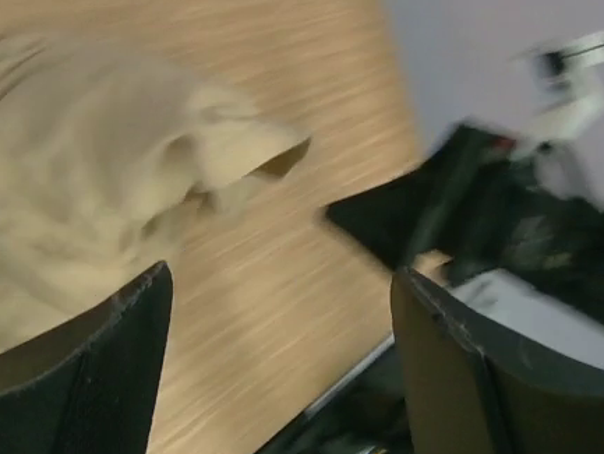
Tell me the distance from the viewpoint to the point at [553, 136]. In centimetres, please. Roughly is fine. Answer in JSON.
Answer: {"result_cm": 31}
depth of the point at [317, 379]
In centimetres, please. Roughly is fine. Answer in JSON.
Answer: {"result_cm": 56}
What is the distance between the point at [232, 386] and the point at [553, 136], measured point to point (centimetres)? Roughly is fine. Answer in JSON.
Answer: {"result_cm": 34}
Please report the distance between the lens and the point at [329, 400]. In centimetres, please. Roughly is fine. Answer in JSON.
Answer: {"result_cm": 57}
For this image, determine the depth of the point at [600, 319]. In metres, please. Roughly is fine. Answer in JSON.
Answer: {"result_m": 0.29}
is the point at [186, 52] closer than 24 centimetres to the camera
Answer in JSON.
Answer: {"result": false}
